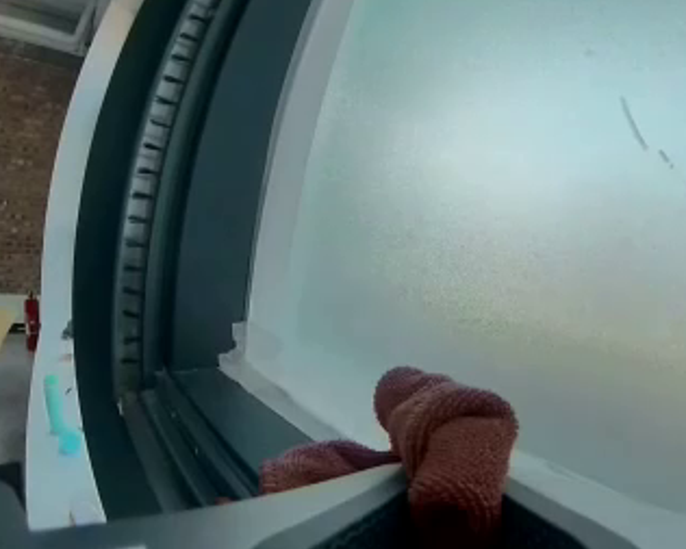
Input: The point at column 315, row 107 to the point at column 159, row 406, how far? Report lengths in mm. A rough figure will do. Leave out the unit.
Output: 208
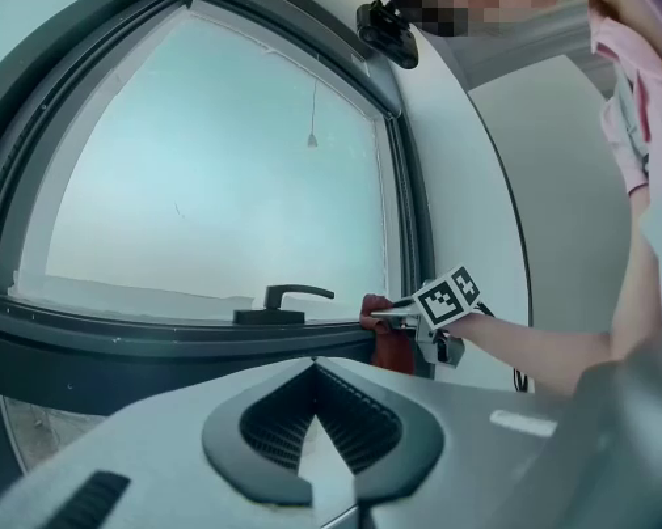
Input: The point at column 349, row 379 to the point at column 455, row 142, how far? Report lengths in mm. A rough figure will do. Leave out the unit.
Output: 812
